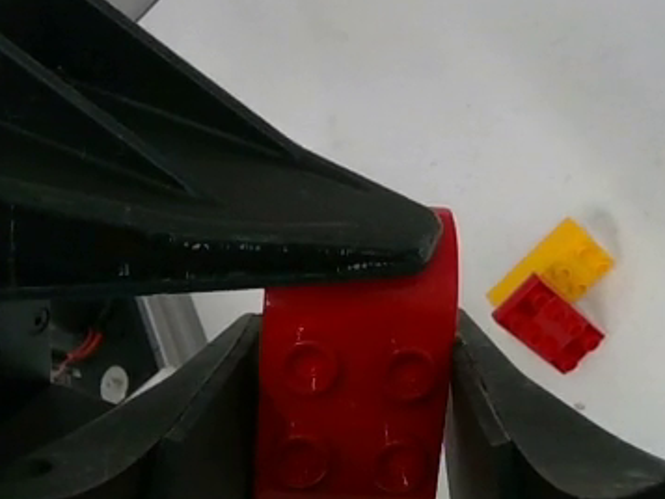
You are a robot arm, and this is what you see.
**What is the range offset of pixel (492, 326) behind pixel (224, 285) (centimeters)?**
With pixel (224, 285) set to zero depth, pixel (492, 326) sits at 32.4 cm.

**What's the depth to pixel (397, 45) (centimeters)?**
Pixel (397, 45) is at a depth of 52.5 cm.

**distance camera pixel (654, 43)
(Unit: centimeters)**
The camera is separated from pixel (654, 43) by 41.5 cm.

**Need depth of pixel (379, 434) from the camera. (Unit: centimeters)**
Looking through the camera, pixel (379, 434) is about 12.2 cm away.

